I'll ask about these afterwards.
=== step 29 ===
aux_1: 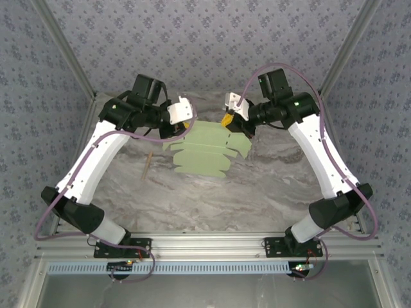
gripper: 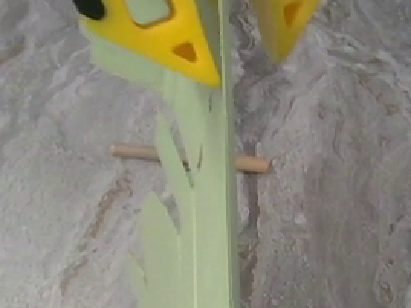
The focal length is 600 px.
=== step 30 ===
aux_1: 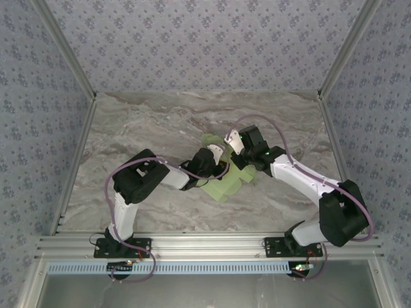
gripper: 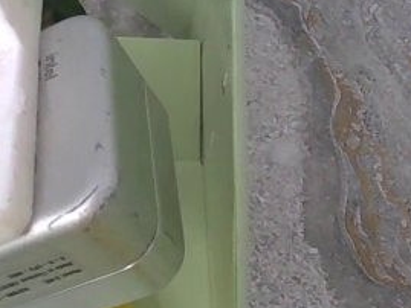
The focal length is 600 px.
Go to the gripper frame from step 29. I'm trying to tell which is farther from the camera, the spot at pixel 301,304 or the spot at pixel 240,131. spot at pixel 240,131
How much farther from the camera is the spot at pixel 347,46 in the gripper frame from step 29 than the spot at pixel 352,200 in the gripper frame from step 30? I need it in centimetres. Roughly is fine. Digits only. 42
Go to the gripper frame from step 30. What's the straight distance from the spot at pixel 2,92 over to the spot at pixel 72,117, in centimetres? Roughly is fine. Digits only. 1
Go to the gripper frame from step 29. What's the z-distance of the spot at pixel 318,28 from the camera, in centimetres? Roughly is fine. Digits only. 66
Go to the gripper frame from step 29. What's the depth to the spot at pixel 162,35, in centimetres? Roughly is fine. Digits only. 15
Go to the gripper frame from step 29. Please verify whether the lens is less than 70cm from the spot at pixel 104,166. yep
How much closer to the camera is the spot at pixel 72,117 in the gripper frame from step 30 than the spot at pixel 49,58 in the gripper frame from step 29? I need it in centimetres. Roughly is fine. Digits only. 51
